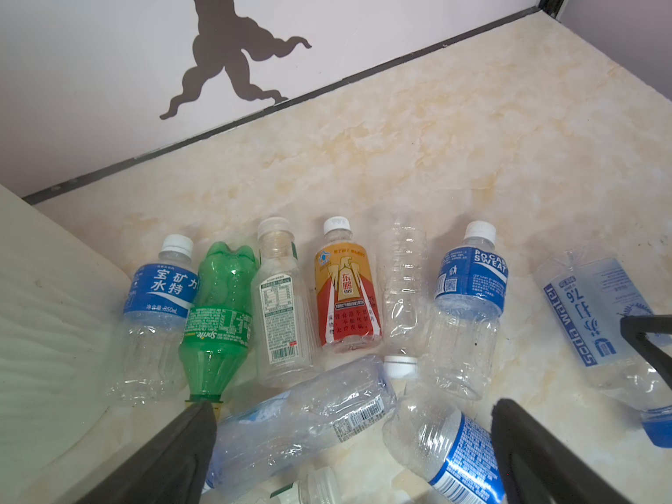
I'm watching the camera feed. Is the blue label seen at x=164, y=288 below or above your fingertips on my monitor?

above

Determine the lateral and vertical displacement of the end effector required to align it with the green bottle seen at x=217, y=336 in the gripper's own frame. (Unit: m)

left 0.117 metres; down 0.096 metres

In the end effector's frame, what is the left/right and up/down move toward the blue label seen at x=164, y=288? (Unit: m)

left 0.178 metres; down 0.072 metres

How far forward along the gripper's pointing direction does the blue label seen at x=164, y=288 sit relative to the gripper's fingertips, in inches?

around 7.2 inches

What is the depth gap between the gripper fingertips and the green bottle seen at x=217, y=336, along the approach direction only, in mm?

around 146 millimetres

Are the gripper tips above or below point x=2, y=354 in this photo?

below

